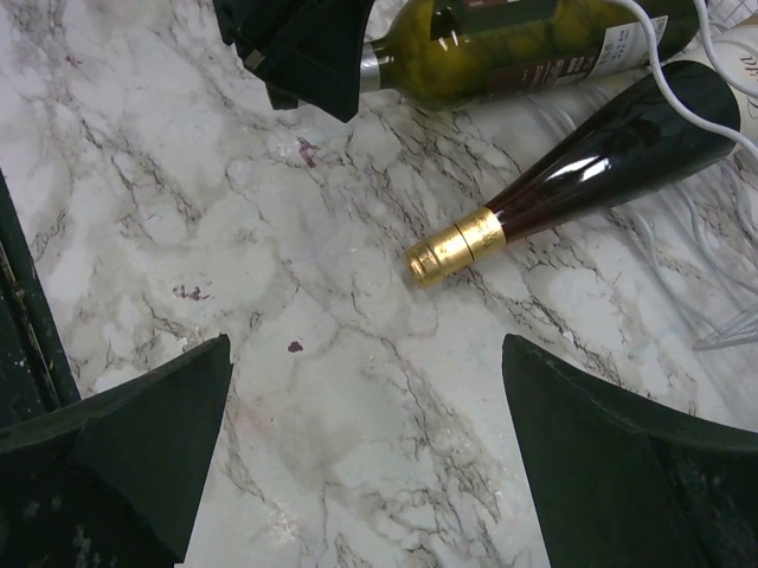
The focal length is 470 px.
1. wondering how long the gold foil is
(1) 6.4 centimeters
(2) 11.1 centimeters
(1) 6.4 centimeters
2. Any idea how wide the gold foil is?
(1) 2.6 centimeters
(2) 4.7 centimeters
(1) 2.6 centimeters
